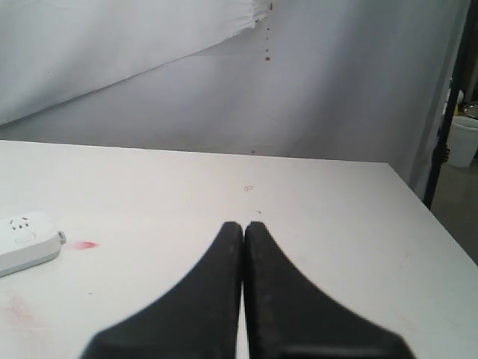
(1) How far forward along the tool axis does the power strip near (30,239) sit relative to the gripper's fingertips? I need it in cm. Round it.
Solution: 25 centimetres along the approach axis.
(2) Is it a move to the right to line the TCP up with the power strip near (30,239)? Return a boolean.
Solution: False
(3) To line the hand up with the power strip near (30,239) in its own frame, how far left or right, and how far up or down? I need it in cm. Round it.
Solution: Move 22 centimetres left and 14 centimetres down.
